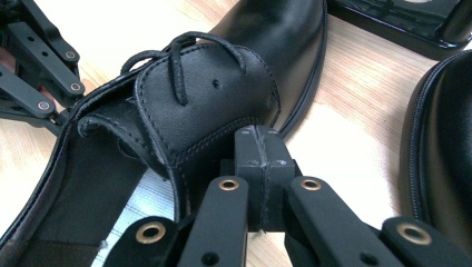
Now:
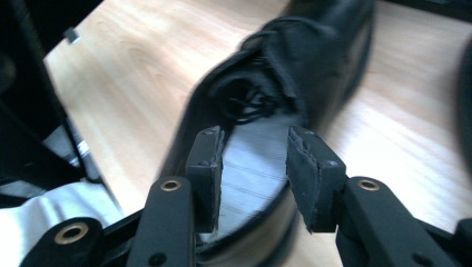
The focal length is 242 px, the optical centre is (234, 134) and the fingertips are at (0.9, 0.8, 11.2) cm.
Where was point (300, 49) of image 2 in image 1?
[193, 87]
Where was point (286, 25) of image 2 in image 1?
[188, 46]
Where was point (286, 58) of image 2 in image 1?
[165, 102]
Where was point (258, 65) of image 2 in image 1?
[133, 104]
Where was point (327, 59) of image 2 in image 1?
[239, 99]
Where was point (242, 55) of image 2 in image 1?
[114, 83]
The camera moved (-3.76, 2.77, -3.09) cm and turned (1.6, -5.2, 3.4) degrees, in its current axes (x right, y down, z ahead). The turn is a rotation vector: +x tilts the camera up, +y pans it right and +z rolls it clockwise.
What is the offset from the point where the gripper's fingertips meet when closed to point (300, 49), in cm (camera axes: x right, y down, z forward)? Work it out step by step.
Same point in image 1: (193, 87)
Lens distortion: small
Corrected for the turn = (193, 87) rotated by (-1.6, 5.2, -3.4) degrees = (213, 96)
Disparity in x = 213 − 300 = -87 px
Pixels from centre = 213 − 234 = -21 px
Depth = (focal length × move right − pixels from centre × move ahead) ÷ disparity = (242 × (-3.76) − (-21) × (-3.09)) ÷ (-87) = (-909.92 − 64.89) ÷ (-87) = -974.81 ÷ (-87) = 11.2 cm
Right of the camera = (x − centre x) × depth ÷ focal length = (300 − 234) × 11.2 ÷ 242 = 3.1 cm
Down from the camera = (y − centre y) × depth ÷ focal length = (49 − 134) × 11.2 ÷ 242 = -3.9 cm
From the fingertips = (right, down, depth) − fingertips = (3.1, -3.9, 11.2) − (0.9, 0.8, 11.2) = (2.2, -4.7, 0.0) cm
Would the fingertips close on that exact spot? no
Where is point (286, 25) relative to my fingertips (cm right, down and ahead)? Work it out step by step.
Same point in image 1: (188, 46)
Lens distortion: small
Corrected for the turn = (188, 46) rotated by (-1.6, 5.2, -3.4) degrees = (206, 57)
Disparity in x = 206 − 286 = -80 px
Pixels from centre = 206 − 234 = -28 px
Depth = (focal length × move right − pixels from centre × move ahead) ÷ disparity = (242 × (-3.76) − (-28) × (-3.09)) ÷ (-80) = (-909.92 − 86.52) ÷ (-80) = -996.44 ÷ (-80) = 12.5 cm
Right of the camera = (x − centre x) × depth ÷ focal length = (286 − 234) × 12.5 ÷ 242 = 2.7 cm
Down from the camera = (y − centre y) × depth ÷ focal length = (25 − 134) × 12.5 ÷ 242 = -5.6 cm
From the fingertips = (right, down, depth) − fingertips = (2.7, -5.6, 12.5) − (0.9, 0.8, 11.2) = (1.8, -6.4, 1.3) cm
Would the fingertips close on that exact spot? no
